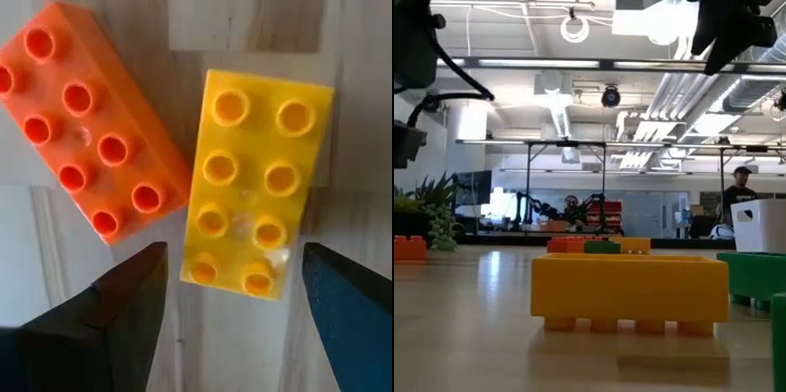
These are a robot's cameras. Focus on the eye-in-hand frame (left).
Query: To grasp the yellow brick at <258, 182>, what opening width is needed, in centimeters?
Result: 3 cm
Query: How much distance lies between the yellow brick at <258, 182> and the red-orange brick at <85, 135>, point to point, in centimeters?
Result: 5 cm
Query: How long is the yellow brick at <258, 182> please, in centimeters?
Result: 6 cm
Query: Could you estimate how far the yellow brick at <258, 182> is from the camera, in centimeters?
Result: 9 cm
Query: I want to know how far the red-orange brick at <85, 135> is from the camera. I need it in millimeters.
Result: 100 mm
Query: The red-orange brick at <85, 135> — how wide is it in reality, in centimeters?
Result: 4 cm
